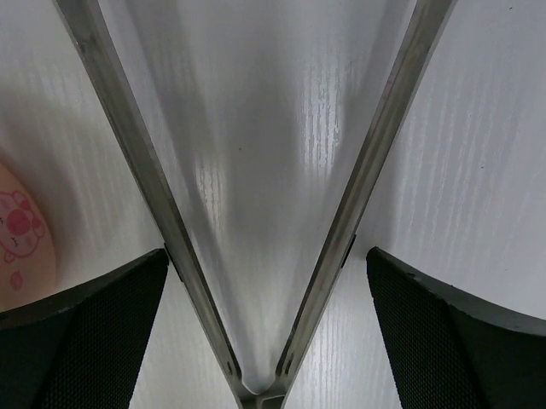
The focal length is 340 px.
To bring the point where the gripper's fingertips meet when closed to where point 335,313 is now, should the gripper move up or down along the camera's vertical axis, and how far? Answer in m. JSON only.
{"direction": "down", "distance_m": 0.033}

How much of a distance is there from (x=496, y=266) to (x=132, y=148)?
0.17 metres

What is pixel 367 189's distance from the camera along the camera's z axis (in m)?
0.14

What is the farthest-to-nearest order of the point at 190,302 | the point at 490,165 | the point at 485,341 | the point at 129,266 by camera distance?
the point at 190,302 → the point at 490,165 → the point at 129,266 → the point at 485,341

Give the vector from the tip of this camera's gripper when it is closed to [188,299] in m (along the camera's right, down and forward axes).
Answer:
(-0.037, 0.025, 0.013)

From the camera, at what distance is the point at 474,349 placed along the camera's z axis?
0.07m

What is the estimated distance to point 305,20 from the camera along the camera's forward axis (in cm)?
11.2

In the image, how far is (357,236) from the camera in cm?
14.8

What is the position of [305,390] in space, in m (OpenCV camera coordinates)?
(0.019, 0.106, 0.192)

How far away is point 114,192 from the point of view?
0.14m

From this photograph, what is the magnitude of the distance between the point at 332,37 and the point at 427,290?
8.8 cm

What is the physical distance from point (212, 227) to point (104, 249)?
0.05 metres

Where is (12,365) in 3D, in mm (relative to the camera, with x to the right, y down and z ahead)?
(-48, 29, 61)

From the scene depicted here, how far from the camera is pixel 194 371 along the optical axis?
18.4 cm

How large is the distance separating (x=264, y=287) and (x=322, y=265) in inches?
1.17

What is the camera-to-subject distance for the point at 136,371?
11.7 cm

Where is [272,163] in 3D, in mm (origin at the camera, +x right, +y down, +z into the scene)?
(0, -18, 133)

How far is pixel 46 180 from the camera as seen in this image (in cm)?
13.4

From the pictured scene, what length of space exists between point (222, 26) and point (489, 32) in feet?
0.30

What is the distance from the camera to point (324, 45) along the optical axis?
0.378ft

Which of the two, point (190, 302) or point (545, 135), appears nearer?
point (545, 135)

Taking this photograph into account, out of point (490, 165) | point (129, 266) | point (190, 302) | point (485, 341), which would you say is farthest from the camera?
point (190, 302)

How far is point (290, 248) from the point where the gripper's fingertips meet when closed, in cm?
1.2

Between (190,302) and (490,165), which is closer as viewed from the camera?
(490,165)

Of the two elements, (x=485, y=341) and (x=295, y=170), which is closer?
(x=485, y=341)

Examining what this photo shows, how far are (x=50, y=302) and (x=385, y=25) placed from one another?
0.431 ft

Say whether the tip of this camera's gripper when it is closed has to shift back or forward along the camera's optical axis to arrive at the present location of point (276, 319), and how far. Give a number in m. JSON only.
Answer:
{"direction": "forward", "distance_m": 0.019}
